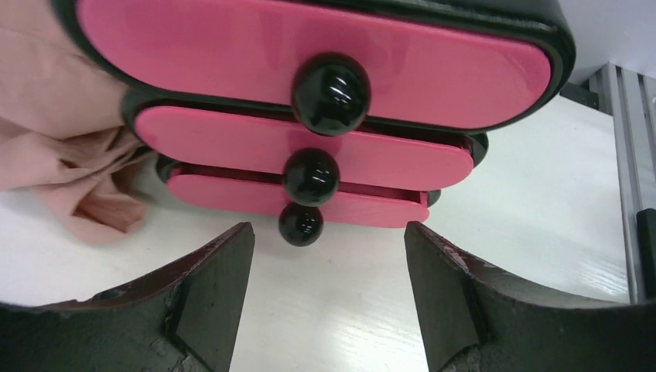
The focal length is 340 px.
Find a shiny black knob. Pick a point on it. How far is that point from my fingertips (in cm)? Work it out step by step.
Where the fingertips would meet: pixel (328, 229), depth ≈ 14.9 cm
Shiny black knob: pixel (302, 218), depth ≈ 21.1 cm
Forward = object depth − fingertip depth = 21.1 − 14.9 = 6.2 cm
Right of the fingertips ≈ -1.8 cm
Down from the fingertips ≈ 0.1 cm
Straight-line distance = √(forward² + right² + down²) = √(6.2² + (-1.8)² + 0.1²) = 6.5 cm
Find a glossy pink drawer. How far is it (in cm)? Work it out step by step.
Location: (220, 48)
Opposite edges: (81, 26), (545, 87)
Size in pixels = √((545 − 81)² + (87 − 26)²) = 468 px
Physical size ≈ 17.4 cm
Depth = focal length × physical size ÷ size in pixels = 340 × 17.4 ÷ 468 = 12.6 cm
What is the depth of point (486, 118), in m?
0.15
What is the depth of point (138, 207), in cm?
21.9
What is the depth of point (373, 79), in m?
0.13
